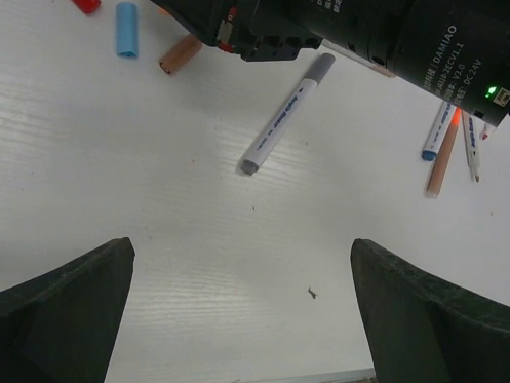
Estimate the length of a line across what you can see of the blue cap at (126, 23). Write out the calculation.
Physical size ~ 3.3 cm
Edge pixels: (126, 2), (126, 56)
Apparent size = 56 - 2 = 54 px
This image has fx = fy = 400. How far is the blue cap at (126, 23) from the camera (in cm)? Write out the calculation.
Depth = focal length * physical size / apparent size = 400 * 3.3 / 54 = 24.4 cm
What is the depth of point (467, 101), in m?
0.149
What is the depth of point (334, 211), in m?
0.344
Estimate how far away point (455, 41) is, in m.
0.138
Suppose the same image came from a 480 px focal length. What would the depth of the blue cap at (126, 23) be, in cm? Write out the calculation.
Depth = focal length * physical size / apparent size = 480 * 3.3 / 54 = 29.3 cm
